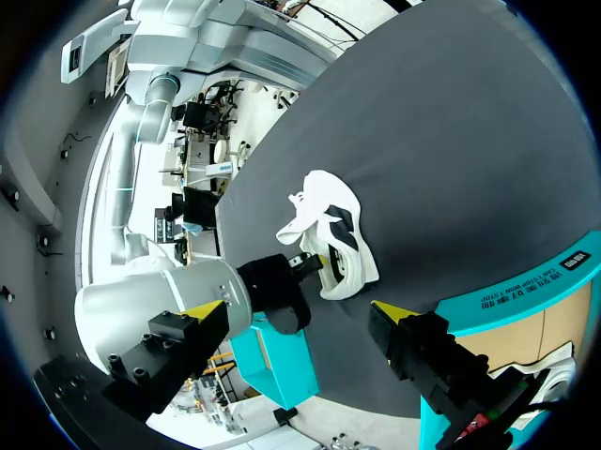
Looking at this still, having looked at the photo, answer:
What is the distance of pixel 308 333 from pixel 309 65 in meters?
1.053

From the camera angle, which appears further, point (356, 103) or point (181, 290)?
point (356, 103)

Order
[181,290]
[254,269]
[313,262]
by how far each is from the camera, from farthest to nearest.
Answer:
1. [313,262]
2. [254,269]
3. [181,290]

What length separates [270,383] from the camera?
0.598 meters

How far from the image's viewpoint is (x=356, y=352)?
0.405 meters

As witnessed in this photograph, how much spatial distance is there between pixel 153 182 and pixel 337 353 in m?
3.731

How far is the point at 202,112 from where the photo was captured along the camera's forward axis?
259.1cm

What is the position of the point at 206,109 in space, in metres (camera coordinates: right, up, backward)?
(-1.560, 2.035, -2.626)

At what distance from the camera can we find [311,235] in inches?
14.99

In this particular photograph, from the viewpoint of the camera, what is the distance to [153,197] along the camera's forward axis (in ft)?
8.928

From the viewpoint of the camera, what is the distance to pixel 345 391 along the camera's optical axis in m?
0.422

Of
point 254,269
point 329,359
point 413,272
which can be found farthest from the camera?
point 329,359

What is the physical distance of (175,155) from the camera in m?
3.117

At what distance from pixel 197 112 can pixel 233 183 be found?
2.642 meters

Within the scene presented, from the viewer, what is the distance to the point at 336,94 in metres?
0.432

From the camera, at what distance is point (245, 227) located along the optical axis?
0.840 meters

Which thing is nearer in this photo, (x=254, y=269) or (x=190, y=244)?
(x=254, y=269)

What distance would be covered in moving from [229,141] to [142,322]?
3674 mm

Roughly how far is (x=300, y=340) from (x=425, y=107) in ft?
2.220

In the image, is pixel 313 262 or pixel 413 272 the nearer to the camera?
pixel 313 262

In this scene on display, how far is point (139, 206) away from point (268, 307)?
3498mm

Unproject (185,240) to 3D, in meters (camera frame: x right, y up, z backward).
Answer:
(-1.601, -0.152, -2.482)

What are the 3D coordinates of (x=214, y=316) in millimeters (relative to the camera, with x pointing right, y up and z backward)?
(-42, -44, -87)
